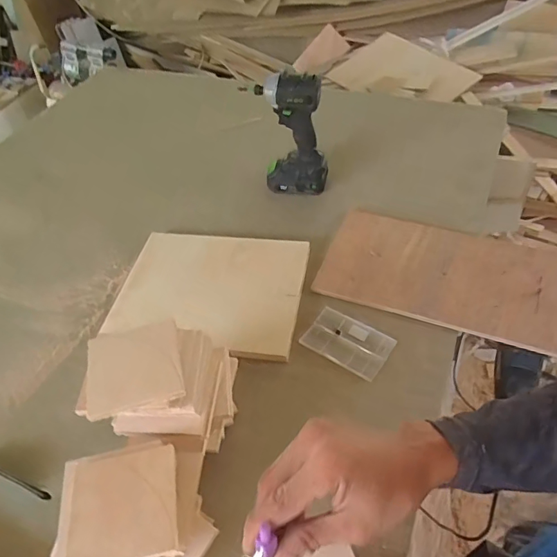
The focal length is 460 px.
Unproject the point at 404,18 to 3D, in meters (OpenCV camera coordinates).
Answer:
(0.615, -1.268, 2.292)

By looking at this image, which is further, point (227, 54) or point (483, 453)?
point (227, 54)

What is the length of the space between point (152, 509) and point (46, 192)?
838 mm

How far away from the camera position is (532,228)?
1.47 meters

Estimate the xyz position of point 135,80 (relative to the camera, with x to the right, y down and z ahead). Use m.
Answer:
(-0.406, -0.562, 1.332)

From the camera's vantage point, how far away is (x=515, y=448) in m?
0.34

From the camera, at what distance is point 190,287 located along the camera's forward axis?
2.561 ft

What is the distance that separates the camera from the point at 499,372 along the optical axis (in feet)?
2.42

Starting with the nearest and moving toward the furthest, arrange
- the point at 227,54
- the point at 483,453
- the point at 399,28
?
1. the point at 483,453
2. the point at 399,28
3. the point at 227,54

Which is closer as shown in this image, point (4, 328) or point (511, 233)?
point (4, 328)

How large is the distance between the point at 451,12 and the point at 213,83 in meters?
1.50

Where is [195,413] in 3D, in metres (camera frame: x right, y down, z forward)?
(-0.091, 0.150, 0.511)

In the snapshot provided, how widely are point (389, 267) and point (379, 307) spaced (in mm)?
90

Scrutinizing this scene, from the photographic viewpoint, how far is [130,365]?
513 mm

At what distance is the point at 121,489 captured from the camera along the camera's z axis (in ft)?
1.46

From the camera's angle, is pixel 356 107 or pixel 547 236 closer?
pixel 356 107

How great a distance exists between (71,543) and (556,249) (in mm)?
1615

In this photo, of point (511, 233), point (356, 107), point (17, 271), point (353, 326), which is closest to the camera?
point (353, 326)

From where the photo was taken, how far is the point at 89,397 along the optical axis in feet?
1.62

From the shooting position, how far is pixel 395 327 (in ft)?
2.38

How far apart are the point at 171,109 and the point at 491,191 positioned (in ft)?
3.06

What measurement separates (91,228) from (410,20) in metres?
2.05

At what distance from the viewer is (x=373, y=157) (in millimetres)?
1243
